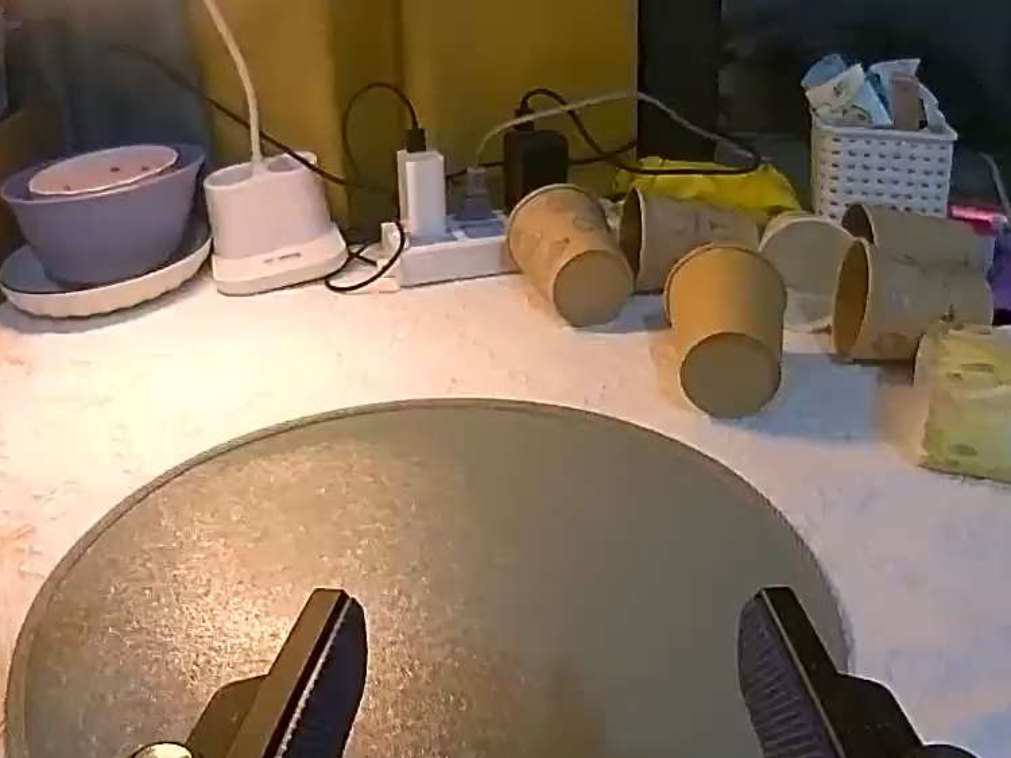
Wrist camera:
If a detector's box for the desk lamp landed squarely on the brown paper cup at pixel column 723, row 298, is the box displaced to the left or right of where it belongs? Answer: Right.
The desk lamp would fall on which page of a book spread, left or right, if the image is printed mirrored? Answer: Right.
